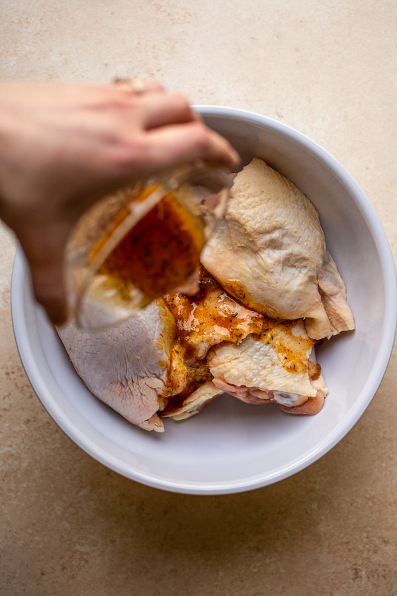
Please determine how far apart the point at 318,252 and the glass measuring cup at pixel 143,243 are. Answer in a sentence.
I'd say 16.6 cm.
how much deeper in the frame is the point at 90,394 than the point at 98,252
Tell me briefly.
Around 17.3 cm deeper.
What's farther from the viewpoint: the point at 96,422 or the glass measuring cup? Answer in a sentence.
My answer is the point at 96,422.
